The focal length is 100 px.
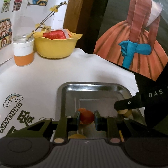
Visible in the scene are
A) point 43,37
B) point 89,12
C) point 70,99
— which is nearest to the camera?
point 70,99

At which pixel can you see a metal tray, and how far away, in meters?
(92, 89), 0.270 meters

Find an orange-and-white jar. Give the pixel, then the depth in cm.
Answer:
(23,53), 26.9 cm

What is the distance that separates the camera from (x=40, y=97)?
217mm

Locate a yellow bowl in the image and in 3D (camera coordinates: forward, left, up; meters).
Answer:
(56, 45), at (0.312, 0.097, 0.138)

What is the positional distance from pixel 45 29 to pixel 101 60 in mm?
305

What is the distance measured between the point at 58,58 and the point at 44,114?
276 millimetres

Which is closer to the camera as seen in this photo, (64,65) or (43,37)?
(43,37)

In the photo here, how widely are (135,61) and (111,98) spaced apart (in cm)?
55.2

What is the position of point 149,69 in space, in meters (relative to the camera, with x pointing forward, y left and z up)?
(0.643, -0.537, 0.124)

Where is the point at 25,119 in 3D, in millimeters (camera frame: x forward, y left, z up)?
(161, 122, -72)

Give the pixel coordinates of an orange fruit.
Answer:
[81,110]

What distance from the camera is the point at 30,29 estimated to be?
0.313 m

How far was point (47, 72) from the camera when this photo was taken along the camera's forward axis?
30.4 cm

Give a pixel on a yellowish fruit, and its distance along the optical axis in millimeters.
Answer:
(123, 112), 181 millimeters

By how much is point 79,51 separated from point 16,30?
0.328 metres

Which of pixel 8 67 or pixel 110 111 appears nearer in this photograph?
pixel 110 111

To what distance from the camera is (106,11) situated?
1.669ft

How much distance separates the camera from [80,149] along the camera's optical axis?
0.048m

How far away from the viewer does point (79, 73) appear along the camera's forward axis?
1.102 feet

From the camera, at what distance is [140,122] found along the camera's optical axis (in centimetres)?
18.8

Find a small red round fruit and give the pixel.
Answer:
(87, 116)

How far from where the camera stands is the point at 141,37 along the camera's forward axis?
21.02 inches
